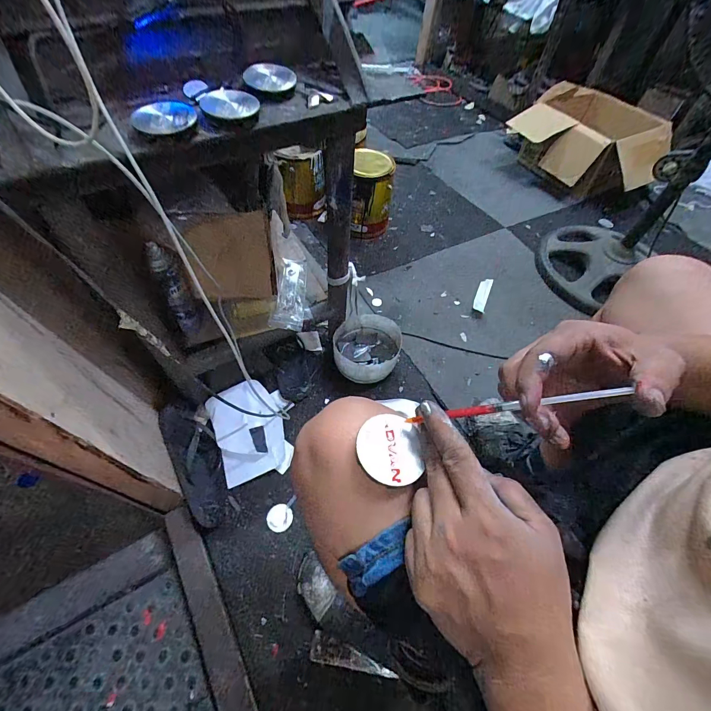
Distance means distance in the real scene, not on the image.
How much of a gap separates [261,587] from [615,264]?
120.9cm

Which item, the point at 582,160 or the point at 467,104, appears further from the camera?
the point at 467,104

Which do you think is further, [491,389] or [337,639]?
[491,389]

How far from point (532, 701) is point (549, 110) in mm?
1675

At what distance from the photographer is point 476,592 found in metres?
0.209

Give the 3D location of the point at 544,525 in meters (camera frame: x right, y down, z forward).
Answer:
(0.128, 0.115, 0.234)

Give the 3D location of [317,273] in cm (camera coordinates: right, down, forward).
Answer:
(-9.0, -19.4, 82.4)

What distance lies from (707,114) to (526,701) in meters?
1.994

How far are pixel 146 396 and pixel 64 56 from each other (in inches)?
19.71

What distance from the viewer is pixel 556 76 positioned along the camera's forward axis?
1.599 m

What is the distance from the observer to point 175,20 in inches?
13.16

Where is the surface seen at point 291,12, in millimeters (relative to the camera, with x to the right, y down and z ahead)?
(-70, -371, 374)

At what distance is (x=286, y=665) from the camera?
538 millimetres

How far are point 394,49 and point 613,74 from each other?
3.785ft

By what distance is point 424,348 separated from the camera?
89.6 cm

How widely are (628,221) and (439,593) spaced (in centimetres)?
160.6

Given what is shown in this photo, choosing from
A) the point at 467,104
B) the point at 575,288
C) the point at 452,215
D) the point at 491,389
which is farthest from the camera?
the point at 467,104

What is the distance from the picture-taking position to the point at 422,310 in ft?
3.186

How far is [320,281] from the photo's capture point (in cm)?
81.3

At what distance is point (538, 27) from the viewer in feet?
5.056

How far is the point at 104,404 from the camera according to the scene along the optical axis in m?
0.468

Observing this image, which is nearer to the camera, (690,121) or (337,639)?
(337,639)

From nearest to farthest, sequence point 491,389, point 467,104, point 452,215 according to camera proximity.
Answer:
point 491,389 < point 452,215 < point 467,104
